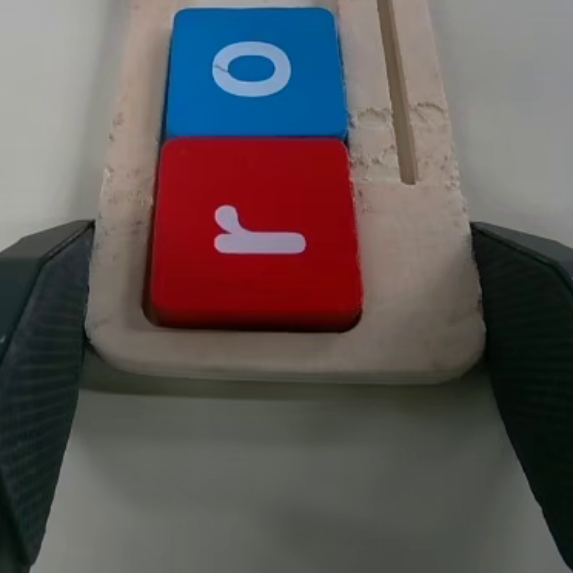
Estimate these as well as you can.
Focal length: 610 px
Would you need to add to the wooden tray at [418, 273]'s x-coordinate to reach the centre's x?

No

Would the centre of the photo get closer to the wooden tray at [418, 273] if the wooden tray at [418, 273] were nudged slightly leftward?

Yes

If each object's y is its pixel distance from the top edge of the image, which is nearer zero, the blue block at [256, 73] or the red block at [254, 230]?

The blue block

